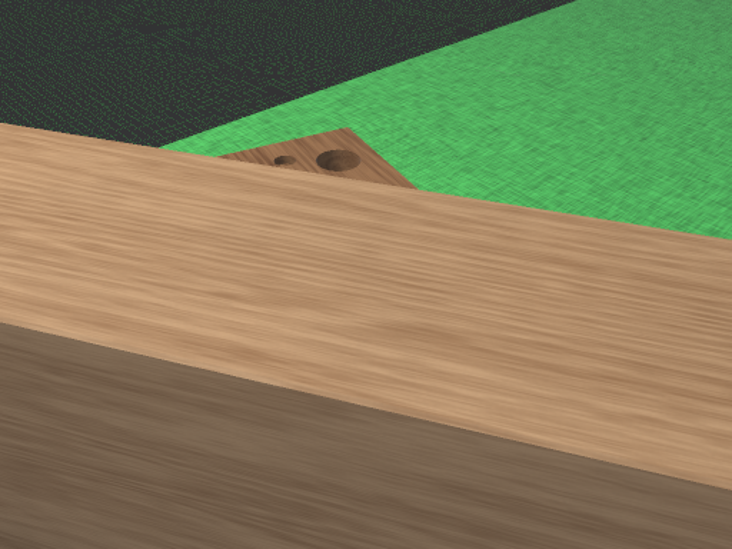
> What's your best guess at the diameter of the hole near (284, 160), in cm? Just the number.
1
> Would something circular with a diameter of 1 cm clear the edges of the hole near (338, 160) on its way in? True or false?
True.
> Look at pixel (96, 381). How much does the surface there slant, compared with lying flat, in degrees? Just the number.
90
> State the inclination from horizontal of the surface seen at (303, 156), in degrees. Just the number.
1
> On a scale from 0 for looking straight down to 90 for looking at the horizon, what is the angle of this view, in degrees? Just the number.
52
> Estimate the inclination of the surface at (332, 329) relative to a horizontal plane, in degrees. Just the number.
0
